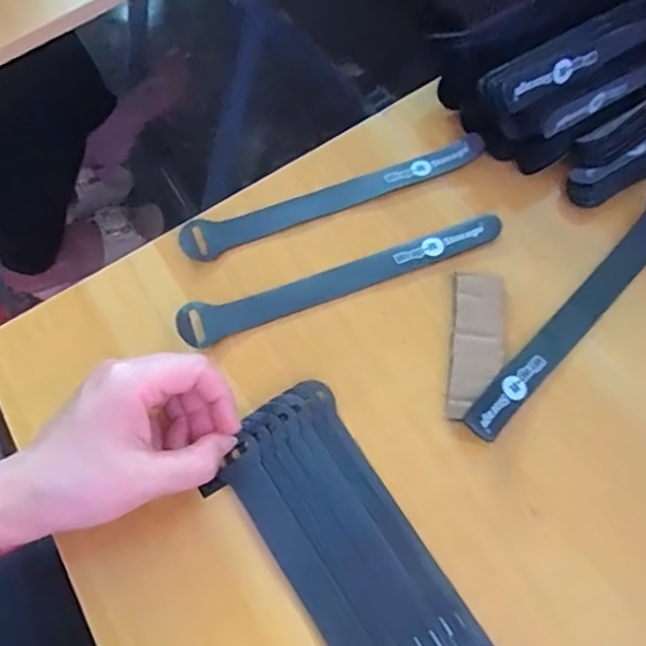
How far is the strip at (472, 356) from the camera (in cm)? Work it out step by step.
Edge pixels: (470, 273), (461, 420)
True size ≈ 8.2 cm
Apparent size = √((470 - 461)² + (420 - 273)²) = 147 px
Focal length ≈ 610 px
Distance = focal length · true size / apparent size = 610 · 8.2 / 147 = 34.0 cm
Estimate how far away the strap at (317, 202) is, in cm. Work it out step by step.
Edge pixels: (179, 246), (482, 153)
True size ≈ 20.3 cm
Apparent size = √((482 - 179)² + (246 - 153)²) = 317 px
Distance = focal length · true size / apparent size = 610 · 20.3 / 317 = 39.1 cm
